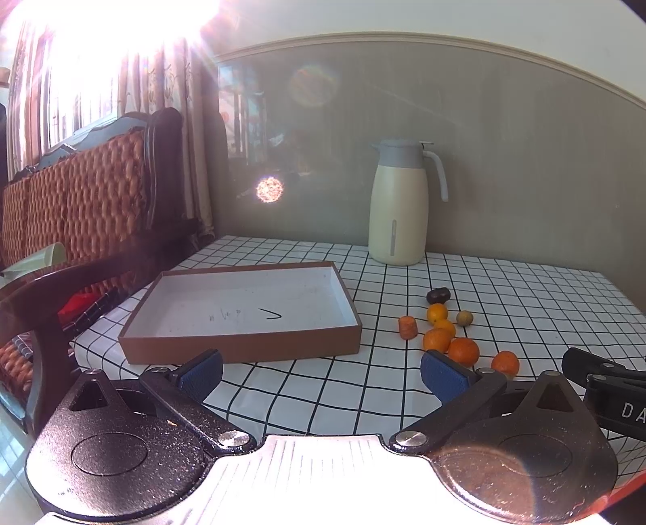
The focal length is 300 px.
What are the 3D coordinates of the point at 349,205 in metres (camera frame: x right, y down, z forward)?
(0.067, -0.185, 0.751)

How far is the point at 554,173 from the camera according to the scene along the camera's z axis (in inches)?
22.13

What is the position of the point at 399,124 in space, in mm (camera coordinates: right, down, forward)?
(182, -369, 638)

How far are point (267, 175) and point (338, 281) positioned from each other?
441 mm

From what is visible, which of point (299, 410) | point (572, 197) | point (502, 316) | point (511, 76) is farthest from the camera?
point (572, 197)

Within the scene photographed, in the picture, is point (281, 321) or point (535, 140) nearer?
point (281, 321)

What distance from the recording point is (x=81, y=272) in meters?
0.434

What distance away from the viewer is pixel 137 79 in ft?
2.105

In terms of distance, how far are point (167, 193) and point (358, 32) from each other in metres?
0.654

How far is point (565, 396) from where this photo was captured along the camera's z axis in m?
0.067

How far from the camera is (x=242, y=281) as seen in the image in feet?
1.750

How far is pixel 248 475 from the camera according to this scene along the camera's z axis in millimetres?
48

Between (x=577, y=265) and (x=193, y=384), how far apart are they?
3.057 feet

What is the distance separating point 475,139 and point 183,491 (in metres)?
0.776

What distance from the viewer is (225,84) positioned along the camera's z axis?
2.259ft

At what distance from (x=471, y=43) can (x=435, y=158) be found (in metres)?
0.354

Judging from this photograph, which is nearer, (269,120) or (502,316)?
(502,316)

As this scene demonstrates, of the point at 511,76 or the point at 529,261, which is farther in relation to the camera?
the point at 529,261

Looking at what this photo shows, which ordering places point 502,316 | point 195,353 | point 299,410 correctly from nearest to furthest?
point 299,410, point 195,353, point 502,316

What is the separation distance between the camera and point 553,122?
1.674ft

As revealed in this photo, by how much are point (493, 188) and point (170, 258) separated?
84.8 centimetres

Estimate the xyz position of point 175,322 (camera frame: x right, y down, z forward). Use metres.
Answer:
(-0.235, 0.070, 0.438)

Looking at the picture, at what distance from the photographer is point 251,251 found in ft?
2.376
